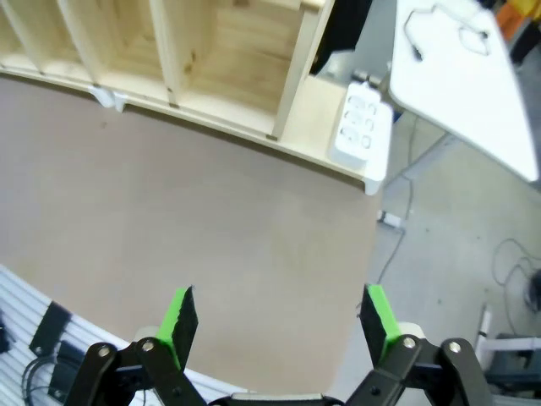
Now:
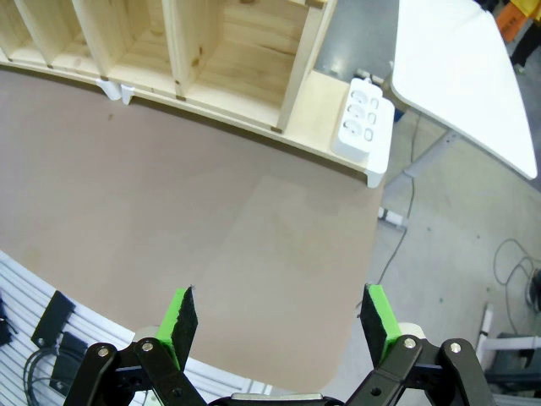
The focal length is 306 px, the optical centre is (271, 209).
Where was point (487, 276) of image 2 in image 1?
[485, 276]
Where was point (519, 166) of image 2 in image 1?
[518, 169]
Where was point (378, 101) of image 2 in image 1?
[375, 107]
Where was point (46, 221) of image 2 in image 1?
[40, 231]
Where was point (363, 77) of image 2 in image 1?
[361, 79]
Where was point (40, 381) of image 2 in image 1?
[39, 390]
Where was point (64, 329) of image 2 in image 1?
[62, 338]
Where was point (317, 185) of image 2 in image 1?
[313, 193]
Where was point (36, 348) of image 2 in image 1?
[34, 357]
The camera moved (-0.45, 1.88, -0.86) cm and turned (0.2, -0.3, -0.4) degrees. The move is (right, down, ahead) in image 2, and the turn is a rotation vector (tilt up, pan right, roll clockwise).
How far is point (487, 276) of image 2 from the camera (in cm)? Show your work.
Same point in image 1: (485, 276)
Lens distortion: too large to triangulate
Depth ≈ 159.0 cm
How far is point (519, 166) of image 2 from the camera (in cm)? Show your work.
Same point in image 1: (518, 169)
Lens distortion: too large to triangulate
Depth ≈ 72.7 cm
